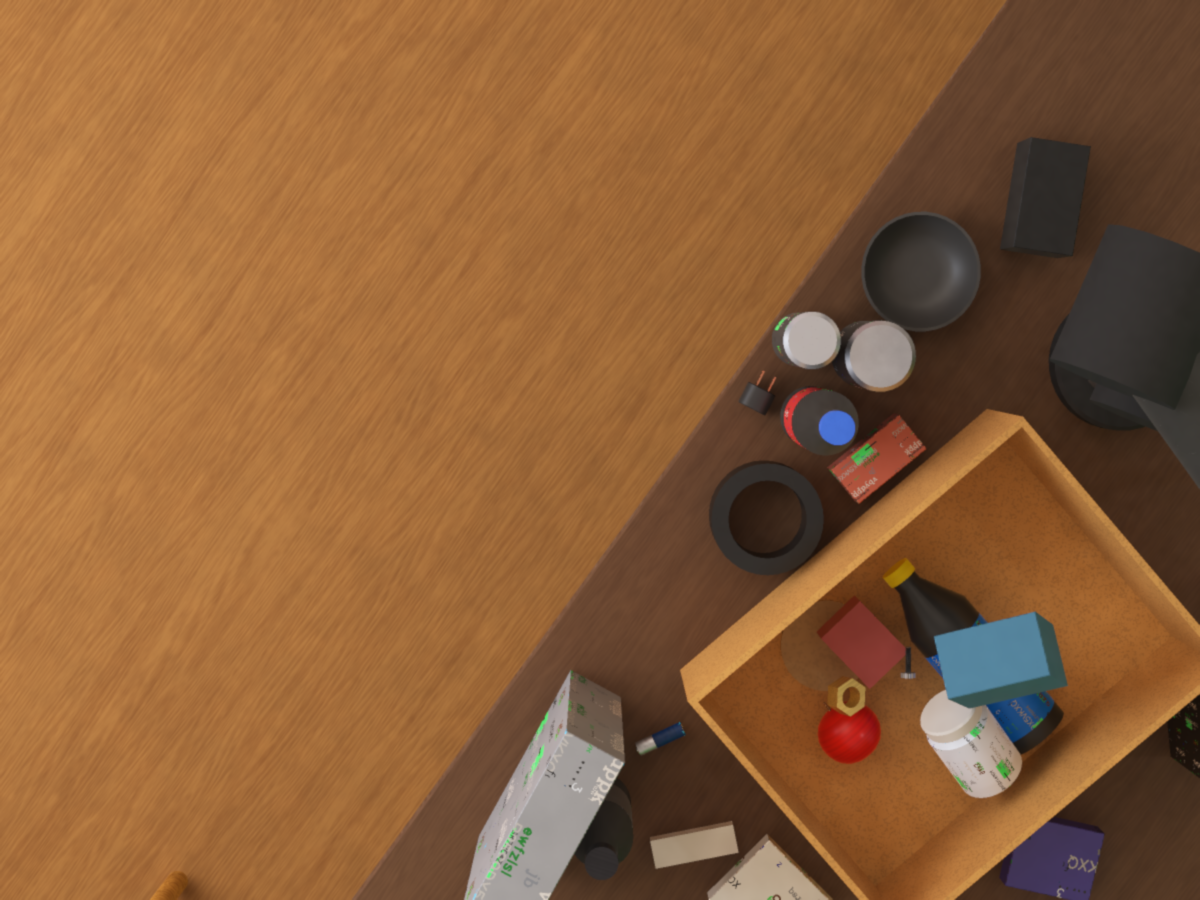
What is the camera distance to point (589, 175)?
8.848ft

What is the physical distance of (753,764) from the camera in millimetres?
1881

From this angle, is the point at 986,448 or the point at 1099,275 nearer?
the point at 1099,275

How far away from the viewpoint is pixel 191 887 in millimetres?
2755

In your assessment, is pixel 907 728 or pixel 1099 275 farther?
pixel 907 728

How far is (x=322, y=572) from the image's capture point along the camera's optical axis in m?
2.73

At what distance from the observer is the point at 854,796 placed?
80.26 inches

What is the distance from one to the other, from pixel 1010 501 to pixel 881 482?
13.9cm

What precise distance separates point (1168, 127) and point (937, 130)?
22.7cm

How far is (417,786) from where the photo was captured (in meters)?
2.75

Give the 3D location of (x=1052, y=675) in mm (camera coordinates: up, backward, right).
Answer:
(-201, -1812, 403)

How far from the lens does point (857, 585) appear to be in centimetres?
202.6

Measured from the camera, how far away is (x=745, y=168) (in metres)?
2.70

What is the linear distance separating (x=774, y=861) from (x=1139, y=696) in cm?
39.0

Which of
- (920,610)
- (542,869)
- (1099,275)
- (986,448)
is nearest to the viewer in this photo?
(1099,275)

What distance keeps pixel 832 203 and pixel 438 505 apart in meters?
0.66

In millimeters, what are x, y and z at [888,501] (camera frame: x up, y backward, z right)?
(-50, -1982, 281)
